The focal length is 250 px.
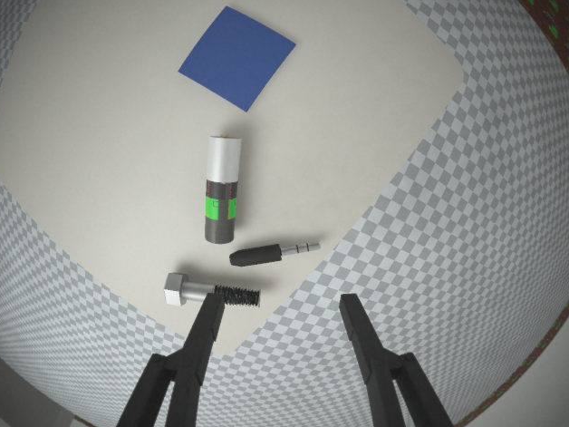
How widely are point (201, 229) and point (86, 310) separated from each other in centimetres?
19.3

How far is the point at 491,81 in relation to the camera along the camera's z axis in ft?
0.487

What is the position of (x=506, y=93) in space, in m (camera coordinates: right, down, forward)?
(0.210, -0.114, 0.152)

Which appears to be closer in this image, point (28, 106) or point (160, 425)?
point (28, 106)

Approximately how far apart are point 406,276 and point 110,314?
0.304 m

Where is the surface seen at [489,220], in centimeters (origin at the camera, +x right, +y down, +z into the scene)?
(20.6, 0.7, 19.2)

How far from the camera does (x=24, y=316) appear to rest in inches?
8.61

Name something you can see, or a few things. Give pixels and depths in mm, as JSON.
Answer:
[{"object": "bolt", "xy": [198, 291], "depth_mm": 179}, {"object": "plug", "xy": [268, 254], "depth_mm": 177}, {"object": "tile", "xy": [236, 57], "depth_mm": 141}, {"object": "battery", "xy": [221, 188], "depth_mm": 152}]

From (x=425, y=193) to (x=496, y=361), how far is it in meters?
0.427

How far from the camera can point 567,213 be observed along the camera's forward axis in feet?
0.653

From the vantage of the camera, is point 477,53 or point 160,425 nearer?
point 477,53

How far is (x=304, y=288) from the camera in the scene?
0.203m

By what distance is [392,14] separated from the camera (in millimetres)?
134

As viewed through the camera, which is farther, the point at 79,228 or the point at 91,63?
the point at 79,228

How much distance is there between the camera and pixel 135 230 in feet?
0.591

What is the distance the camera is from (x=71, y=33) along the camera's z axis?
4.72 inches

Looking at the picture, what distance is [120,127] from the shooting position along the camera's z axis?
15.3 centimetres

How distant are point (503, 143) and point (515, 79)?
0.237ft
